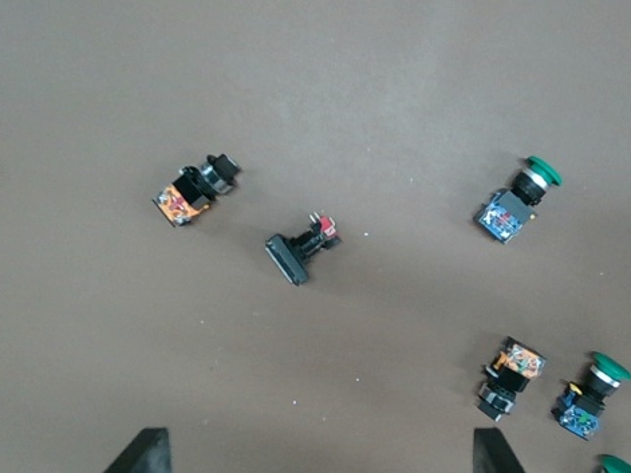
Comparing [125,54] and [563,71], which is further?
[125,54]

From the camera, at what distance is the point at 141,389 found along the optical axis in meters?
0.530

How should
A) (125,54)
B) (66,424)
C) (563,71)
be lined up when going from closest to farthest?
(563,71) → (125,54) → (66,424)

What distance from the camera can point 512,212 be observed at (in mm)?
455

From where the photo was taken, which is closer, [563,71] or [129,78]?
[563,71]

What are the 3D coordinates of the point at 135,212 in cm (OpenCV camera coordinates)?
(-17.1, -2.3, 51.0)

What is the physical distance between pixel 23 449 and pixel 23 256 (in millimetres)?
204

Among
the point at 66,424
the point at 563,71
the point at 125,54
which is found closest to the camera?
the point at 563,71

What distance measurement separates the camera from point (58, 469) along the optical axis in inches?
21.60

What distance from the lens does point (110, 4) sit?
0.491m

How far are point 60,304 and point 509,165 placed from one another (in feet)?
1.496

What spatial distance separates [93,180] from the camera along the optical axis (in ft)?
1.674

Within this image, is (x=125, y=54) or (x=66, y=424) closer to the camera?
(x=125, y=54)

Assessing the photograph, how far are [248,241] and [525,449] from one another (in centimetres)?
34.9

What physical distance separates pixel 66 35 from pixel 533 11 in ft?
1.398

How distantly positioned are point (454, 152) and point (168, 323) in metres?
0.323

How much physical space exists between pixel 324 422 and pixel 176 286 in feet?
0.661

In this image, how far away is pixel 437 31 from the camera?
46.8 centimetres

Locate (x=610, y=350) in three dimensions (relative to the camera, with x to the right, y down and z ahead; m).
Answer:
(0.291, 0.112, 0.486)

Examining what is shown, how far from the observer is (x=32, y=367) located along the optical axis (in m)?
0.538

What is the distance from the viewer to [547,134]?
47.0 cm

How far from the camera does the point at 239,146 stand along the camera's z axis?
0.495 metres

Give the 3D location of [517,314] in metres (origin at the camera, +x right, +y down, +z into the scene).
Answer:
(0.197, 0.076, 0.490)
